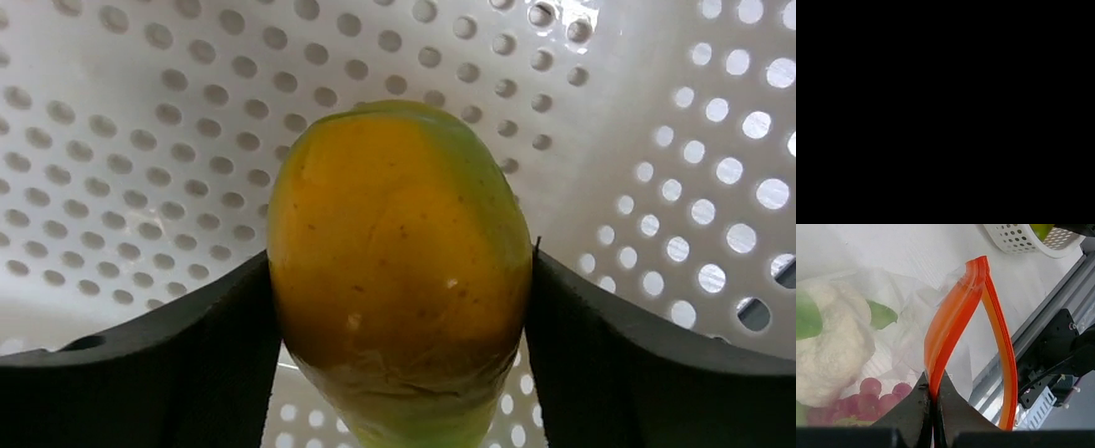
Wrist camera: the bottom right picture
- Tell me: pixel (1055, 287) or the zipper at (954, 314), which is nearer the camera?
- The zipper at (954, 314).
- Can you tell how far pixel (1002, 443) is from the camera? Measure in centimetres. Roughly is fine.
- 3 centimetres.
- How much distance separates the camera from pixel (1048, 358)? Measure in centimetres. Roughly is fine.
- 50 centimetres.
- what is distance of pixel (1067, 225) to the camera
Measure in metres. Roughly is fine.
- 0.47 metres.
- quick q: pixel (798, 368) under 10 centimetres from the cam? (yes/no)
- No.
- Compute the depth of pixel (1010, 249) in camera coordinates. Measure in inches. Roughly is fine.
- 18 inches.
